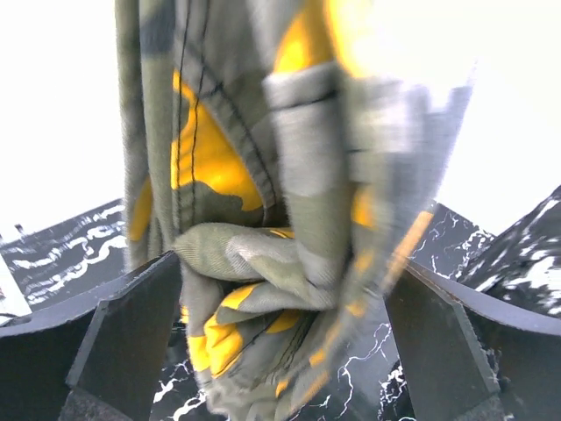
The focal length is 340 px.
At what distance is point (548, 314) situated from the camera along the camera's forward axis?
0.903 feet

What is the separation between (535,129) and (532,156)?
0.047 metres

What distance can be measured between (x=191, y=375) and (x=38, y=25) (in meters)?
0.515

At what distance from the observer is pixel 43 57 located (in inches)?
19.53

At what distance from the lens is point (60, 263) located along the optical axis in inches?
19.98

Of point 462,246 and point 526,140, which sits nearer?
point 526,140

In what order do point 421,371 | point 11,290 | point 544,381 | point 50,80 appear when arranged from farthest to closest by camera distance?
1. point 50,80
2. point 11,290
3. point 421,371
4. point 544,381

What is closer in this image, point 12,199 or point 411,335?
point 411,335

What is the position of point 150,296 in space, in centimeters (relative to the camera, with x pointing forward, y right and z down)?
(11.3, -4.4, 2.7)

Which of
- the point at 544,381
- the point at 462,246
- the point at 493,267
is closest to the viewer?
the point at 544,381

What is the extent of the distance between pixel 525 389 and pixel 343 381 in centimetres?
41.8

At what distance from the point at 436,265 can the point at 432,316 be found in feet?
1.835

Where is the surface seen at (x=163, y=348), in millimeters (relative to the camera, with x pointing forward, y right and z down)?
(125, -44, 49)

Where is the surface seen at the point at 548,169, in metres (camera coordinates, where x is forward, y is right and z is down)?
(0.574, 0.447, -0.075)

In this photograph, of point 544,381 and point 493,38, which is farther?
point 493,38

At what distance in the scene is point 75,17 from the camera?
19.50 inches

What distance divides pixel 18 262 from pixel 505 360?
61.4 cm

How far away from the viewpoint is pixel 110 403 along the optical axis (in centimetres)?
8.8

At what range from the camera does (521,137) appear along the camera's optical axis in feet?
1.905

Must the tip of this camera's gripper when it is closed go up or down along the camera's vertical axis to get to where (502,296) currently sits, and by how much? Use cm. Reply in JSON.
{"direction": "down", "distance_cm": 6.3}

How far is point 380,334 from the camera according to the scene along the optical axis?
49.2 centimetres

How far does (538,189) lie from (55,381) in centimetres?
72.7

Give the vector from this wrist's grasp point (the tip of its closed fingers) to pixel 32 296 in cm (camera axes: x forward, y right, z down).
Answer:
(31.6, -34.2, 9.3)

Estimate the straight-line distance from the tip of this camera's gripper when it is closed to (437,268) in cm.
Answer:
53.1

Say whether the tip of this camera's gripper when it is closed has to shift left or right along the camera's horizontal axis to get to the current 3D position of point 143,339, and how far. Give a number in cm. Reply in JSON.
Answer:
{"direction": "left", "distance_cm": 4.2}

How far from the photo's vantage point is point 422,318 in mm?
104

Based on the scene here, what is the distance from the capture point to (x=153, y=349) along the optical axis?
116mm
